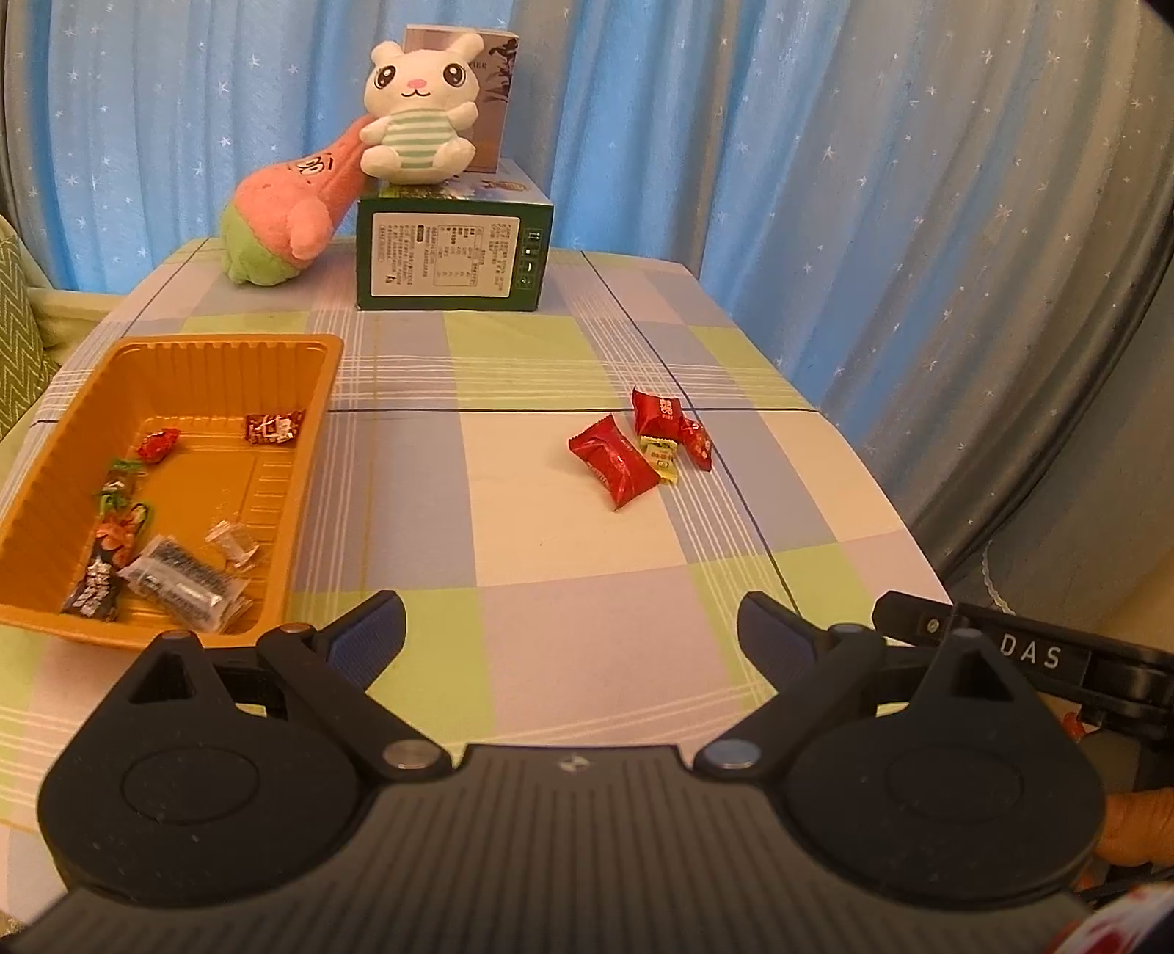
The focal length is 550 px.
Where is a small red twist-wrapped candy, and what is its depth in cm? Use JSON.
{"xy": [601, 445], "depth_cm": 41.2}
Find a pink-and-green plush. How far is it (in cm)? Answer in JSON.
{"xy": [283, 213], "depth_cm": 50.5}
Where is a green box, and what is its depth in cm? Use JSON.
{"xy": [458, 243], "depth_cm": 53.3}
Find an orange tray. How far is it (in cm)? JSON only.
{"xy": [197, 385], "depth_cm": 37.1}
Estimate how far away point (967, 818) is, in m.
0.039
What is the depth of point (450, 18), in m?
0.632
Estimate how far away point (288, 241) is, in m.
0.516
